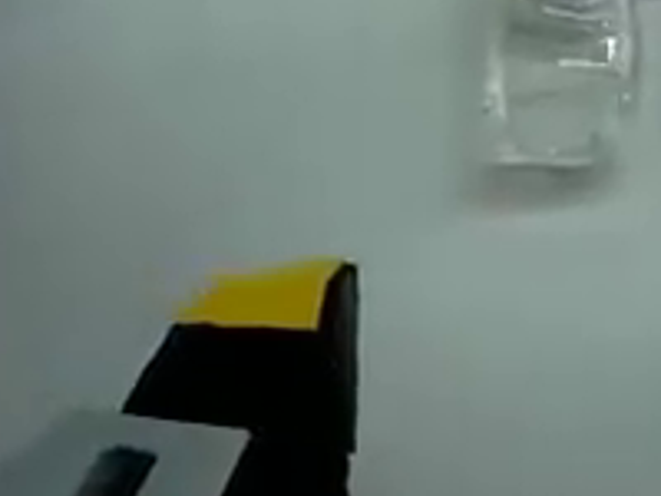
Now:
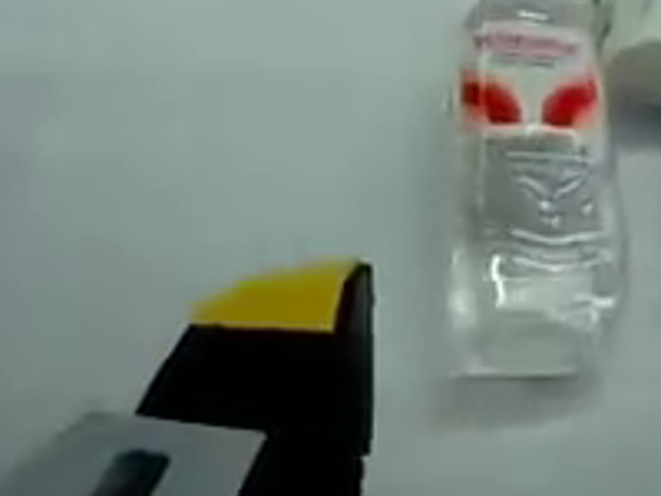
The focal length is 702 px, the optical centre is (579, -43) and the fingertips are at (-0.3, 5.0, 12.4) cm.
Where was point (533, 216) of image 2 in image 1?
[557, 28]
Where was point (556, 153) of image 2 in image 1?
out of view
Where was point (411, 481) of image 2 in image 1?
[439, 257]
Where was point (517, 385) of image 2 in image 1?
[541, 173]
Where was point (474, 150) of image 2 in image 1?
out of view
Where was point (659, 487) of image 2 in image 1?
out of view
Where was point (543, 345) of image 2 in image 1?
[566, 140]
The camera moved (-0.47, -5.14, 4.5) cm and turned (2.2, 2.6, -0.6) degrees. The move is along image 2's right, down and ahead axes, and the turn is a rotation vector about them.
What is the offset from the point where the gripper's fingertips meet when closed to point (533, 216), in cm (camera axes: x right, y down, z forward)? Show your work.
Match in image 1: (557, 28)
Lens distortion: too large to triangulate
Depth by eye ≈ 20.1 cm
Right of the camera ≈ -1.4 cm
Down from the camera ≈ 7.8 cm
From the fingertips = (right, down, depth) - fingertips = (-1.4, 7.8, 20.1) - (-0.3, 5.0, 12.4) = (-1.1, 2.8, 7.7) cm
If I closed now, would that point be between the fingertips? no
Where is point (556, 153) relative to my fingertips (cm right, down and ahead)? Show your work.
Match in image 1: out of view, so can't triangulate
Depth by eye ≈ 21.3 cm
Right of the camera ≈ -0.7 cm
Down from the camera ≈ 6.1 cm
From the fingertips = (right, down, depth) - fingertips = (-0.7, 6.1, 21.3) - (-0.3, 5.0, 12.4) = (-0.4, 1.1, 8.9) cm
If I closed now, would that point be between the fingertips? no
